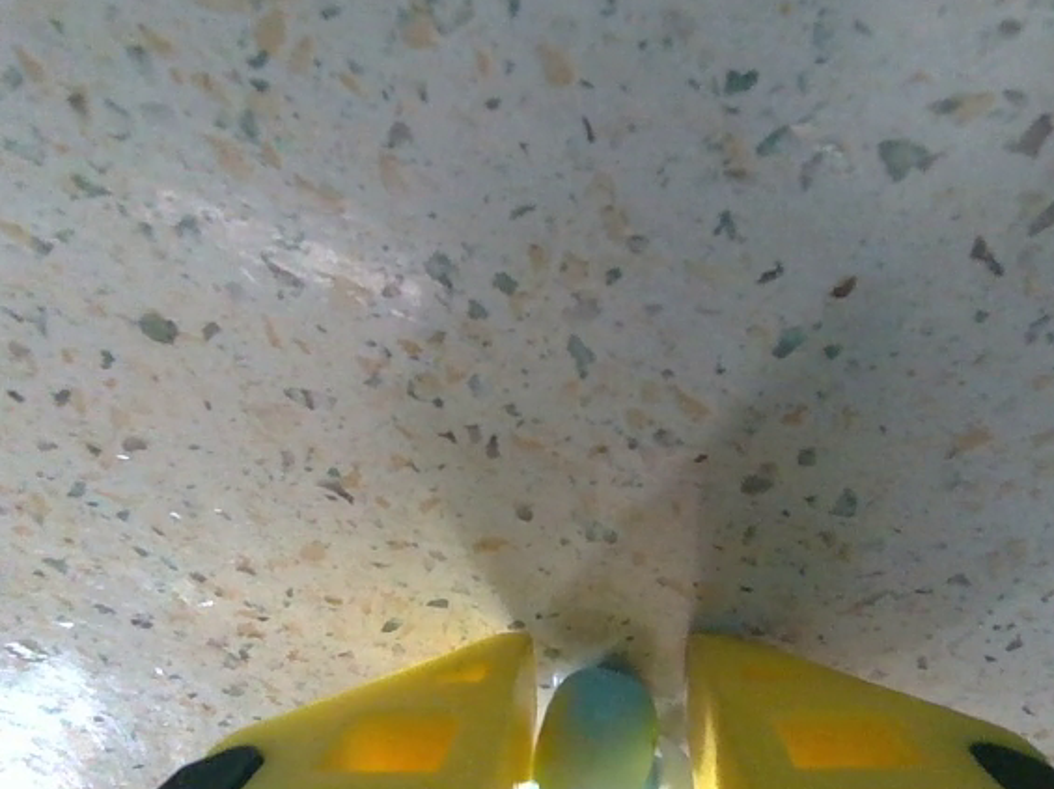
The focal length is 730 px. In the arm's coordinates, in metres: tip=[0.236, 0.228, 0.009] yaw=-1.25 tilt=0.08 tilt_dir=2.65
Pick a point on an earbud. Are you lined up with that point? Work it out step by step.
Earbud: at (594, 756)
Going straight down, the gripper lands at: (610, 670)
Offset right in the picture ≈ -0.001 m
Offset up in the picture ≈ 0.000 m
Picture right, in the arm's axes = (cos(yaw), sin(yaw)) = (cos(-1.25), sin(-1.25)) = (0.315, -0.949)
Picture up, in the arm's axes = (-sin(yaw), cos(yaw)) = (0.949, 0.315)
Move = offset right * picture right + offset up * picture up = -0.001 * (0.315, -0.949) + 0.000 * (0.949, 0.315) = (0.000, 0.001) m
Goal = tip + move = (0.236, 0.228) + (0.000, 0.001) = (0.236, 0.229) m
Length of the move = sqrt(0.000^2 + 0.001^2) = 0.001 m
Lined up (within 0.02 m)? 0.001 < 0.02, so yes
